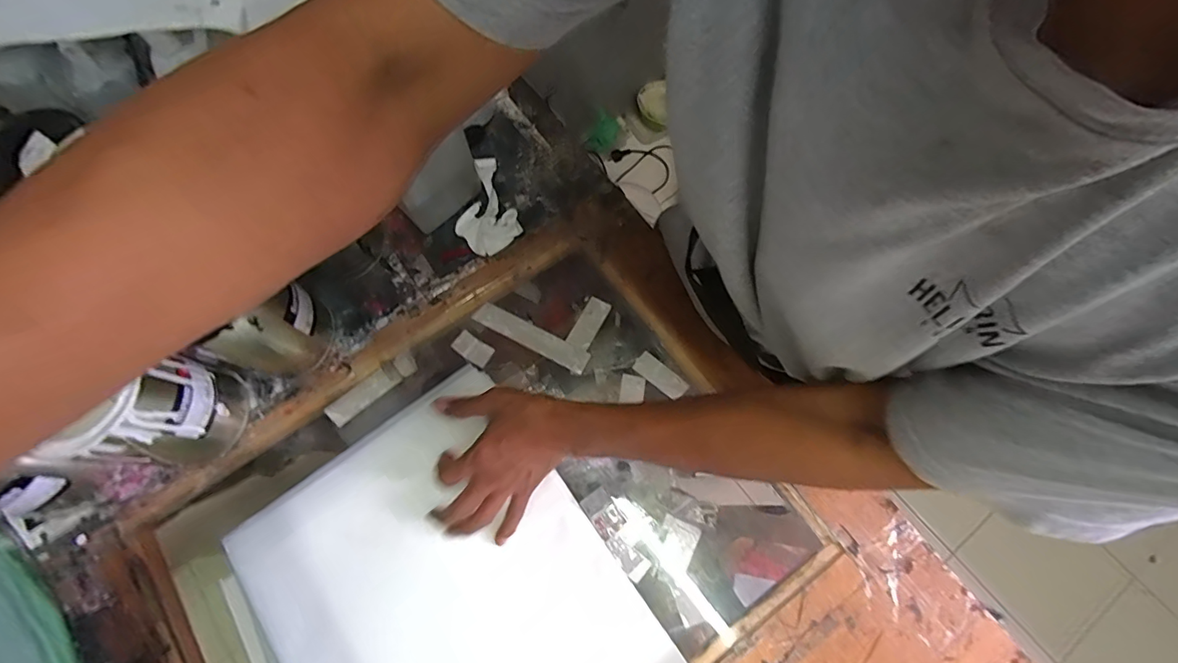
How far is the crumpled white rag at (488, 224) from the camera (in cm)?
60.1
